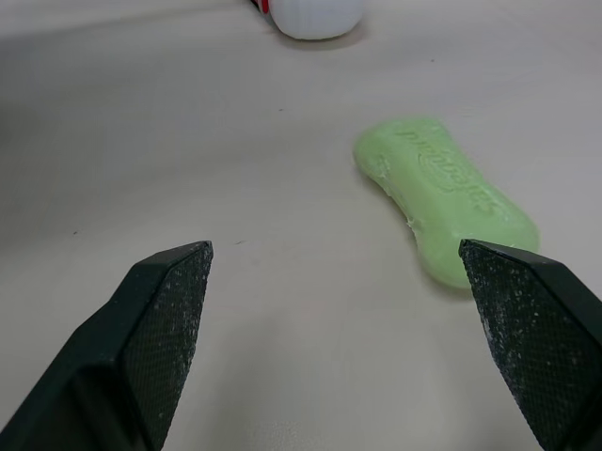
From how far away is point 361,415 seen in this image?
119 mm

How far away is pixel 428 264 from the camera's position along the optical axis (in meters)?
0.145

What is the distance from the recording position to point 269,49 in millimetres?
261

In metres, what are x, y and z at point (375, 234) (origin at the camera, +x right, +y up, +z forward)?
(0.033, -0.003, 0.166)

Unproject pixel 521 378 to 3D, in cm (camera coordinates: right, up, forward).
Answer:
(4.6, -3.2, 7.6)

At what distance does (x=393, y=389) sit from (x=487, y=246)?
60 millimetres

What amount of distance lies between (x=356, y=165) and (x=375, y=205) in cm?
2.7

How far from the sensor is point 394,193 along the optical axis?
16.7 centimetres

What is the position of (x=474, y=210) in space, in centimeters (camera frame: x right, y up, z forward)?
(6.7, 0.6, 14.3)

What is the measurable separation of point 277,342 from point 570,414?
89 millimetres

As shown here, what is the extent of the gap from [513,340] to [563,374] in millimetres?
15

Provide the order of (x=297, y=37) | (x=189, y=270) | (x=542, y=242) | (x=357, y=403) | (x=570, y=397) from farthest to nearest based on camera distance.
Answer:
(x=297, y=37), (x=542, y=242), (x=357, y=403), (x=189, y=270), (x=570, y=397)

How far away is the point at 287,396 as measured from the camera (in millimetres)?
122

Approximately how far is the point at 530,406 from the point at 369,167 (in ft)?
0.396

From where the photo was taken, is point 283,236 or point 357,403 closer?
point 357,403

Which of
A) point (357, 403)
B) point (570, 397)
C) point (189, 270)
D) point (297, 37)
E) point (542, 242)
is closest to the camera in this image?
point (570, 397)

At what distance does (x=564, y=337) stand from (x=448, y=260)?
76 mm

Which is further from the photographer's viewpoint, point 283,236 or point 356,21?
point 356,21

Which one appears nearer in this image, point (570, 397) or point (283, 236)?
point (570, 397)

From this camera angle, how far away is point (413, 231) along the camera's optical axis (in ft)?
0.515

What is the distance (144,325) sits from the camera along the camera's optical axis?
0.203ft

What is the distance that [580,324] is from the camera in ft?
0.199

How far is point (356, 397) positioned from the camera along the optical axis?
0.123 meters
